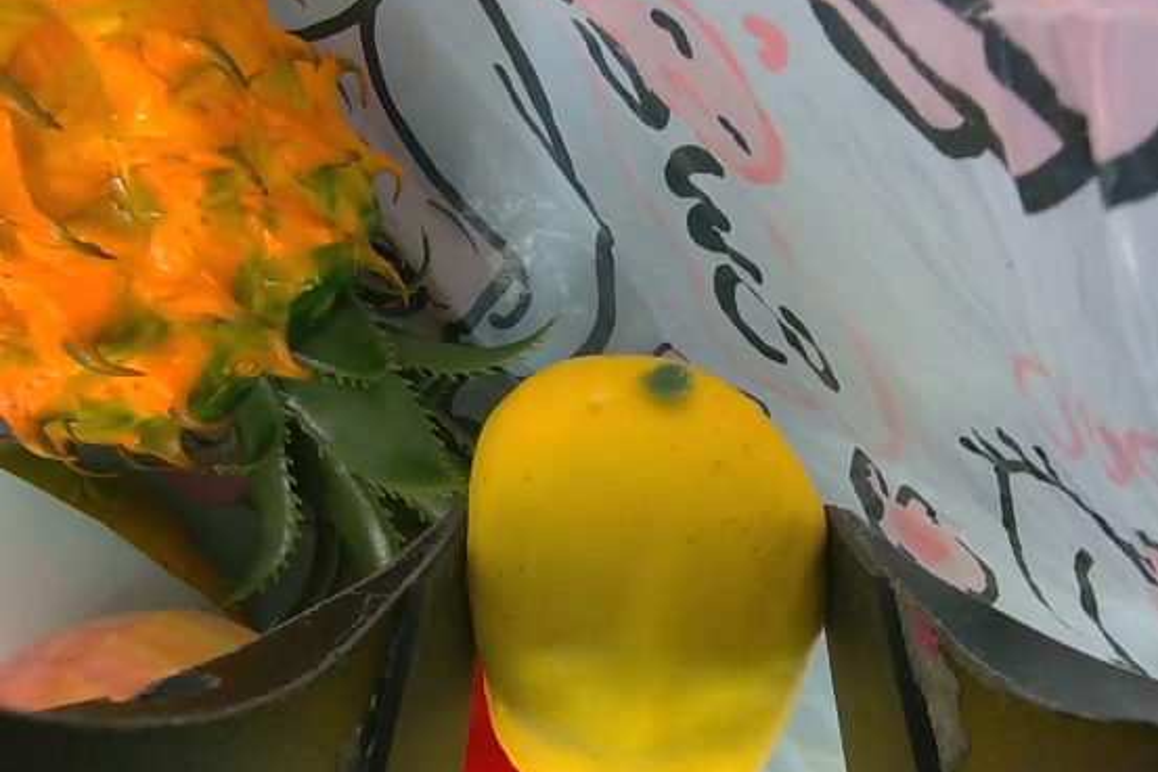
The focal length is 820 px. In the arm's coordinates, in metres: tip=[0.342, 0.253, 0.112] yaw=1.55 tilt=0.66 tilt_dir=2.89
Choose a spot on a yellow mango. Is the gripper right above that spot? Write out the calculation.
Yellow mango: at (643, 551)
Where the gripper would land: (655, 525)
Error right in the picture ≈ -0.006 m
Error up in the picture ≈ 0.007 m, ignoring height (the point only appears below the landing spot because of the viewpoint)
Picture right, in the arm's axes = (cos(yaw), sin(yaw)) = (cos(1.55), sin(1.55)) = (0.021, 1.000)
Picture up, in the arm's axes = (-sin(yaw), cos(yaw)) = (-1.000, 0.021)
Move = error right × picture right + error up × picture up = -0.006 × (0.021, 1.000) + 0.007 × (-1.000, 0.021) = (-0.007, -0.006) m
Goal = tip + move = (0.342, 0.253) + (-0.007, -0.006) = (0.335, 0.247) m
Length of the move = √((-0.007)² + (-0.006)²) = 0.009 m
Lined up (within 0.02 m)? 0.009 < 0.02, so yes
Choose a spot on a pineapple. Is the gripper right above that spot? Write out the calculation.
Pineapple: at (193, 241)
Where the gripper would land: (655, 525)
Error right in the picture ≈ -0.074 m
Error up in the picture ≈ 0.051 m
Picture right, in the arm's axes = (cos(yaw), sin(yaw)) = (cos(1.55), sin(1.55)) = (0.021, 1.000)
Picture up, in the arm's axes = (-sin(yaw), cos(yaw)) = (-1.000, 0.021)
Move = error right × picture right + error up × picture up = -0.074 × (0.021, 1.000) + 0.051 × (-1.000, 0.021) = (-0.053, -0.073) m
Goal = tip + move = (0.342, 0.253) + (-0.053, -0.073) = (0.289, 0.180) m
Length of the move = √((-0.053)² + (-0.073)²) = 0.090 m
Lined up (within 0.02 m)? 0.090 ≥ 0.02, so no
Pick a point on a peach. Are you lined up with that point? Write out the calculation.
Peach: at (114, 655)
Where the gripper would land: (655, 525)
Error right in the picture ≈ -0.098 m
Error up in the picture ≈ -0.022 m
Picture right, in the arm's axes = (cos(yaw), sin(yaw)) = (cos(1.55), sin(1.55)) = (0.021, 1.000)
Picture up, in the arm's axes = (-sin(yaw), cos(yaw)) = (-1.000, 0.021)
Move = error right × picture right + error up × picture up = -0.098 × (0.021, 1.000) + (-0.022) × (-1.000, 0.021) = (0.020, -0.098) m
Goal = tip + move = (0.342, 0.253) + (0.020, -0.098) = (0.362, 0.155) m
Length of the move = √(0.020² + (-0.098)²) = 0.100 m
Lined up (within 0.02 m)? 0.100 ≥ 0.02, so no
